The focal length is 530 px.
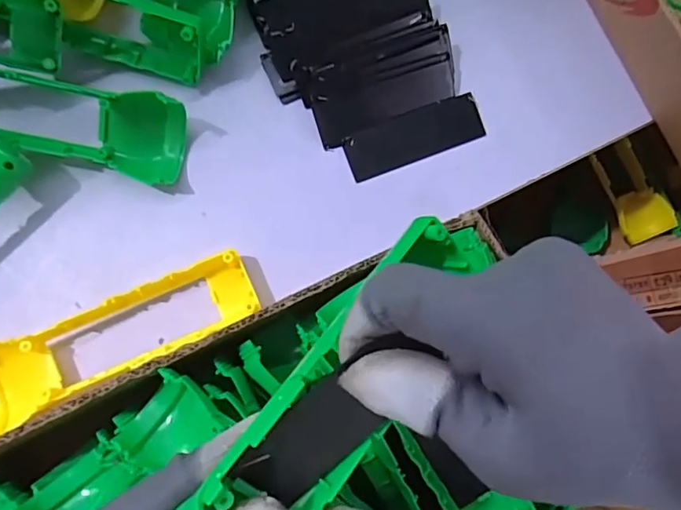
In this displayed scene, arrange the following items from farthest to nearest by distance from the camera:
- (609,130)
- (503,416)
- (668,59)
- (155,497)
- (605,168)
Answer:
1. (605,168)
2. (609,130)
3. (668,59)
4. (155,497)
5. (503,416)

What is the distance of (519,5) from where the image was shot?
0.353 meters

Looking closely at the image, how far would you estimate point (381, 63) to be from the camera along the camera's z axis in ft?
1.072

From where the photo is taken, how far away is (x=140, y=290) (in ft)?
1.017

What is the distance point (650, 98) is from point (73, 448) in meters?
0.420

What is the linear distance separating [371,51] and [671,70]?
0.177 meters

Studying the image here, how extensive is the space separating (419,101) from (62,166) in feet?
0.727

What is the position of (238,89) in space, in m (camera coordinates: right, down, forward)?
(-0.065, -0.106, 0.342)

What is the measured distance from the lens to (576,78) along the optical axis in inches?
13.90

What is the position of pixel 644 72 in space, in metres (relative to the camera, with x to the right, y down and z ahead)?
(0.197, -0.118, 0.327)

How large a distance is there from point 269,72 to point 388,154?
9.1 centimetres

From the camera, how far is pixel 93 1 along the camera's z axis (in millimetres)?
331

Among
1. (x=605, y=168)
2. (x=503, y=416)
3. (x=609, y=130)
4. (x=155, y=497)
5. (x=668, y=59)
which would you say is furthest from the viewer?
(x=605, y=168)

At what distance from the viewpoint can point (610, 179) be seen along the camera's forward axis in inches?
18.43

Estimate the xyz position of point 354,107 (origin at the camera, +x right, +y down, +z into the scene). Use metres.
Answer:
(0.009, -0.093, 0.332)

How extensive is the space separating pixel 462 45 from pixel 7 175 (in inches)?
11.37

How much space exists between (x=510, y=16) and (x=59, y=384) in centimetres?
36.5

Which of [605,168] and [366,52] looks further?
[605,168]

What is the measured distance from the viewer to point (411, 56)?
1.078 ft

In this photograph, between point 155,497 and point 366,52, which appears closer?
point 155,497

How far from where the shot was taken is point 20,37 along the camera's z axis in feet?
1.022

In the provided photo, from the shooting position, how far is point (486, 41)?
0.357 metres
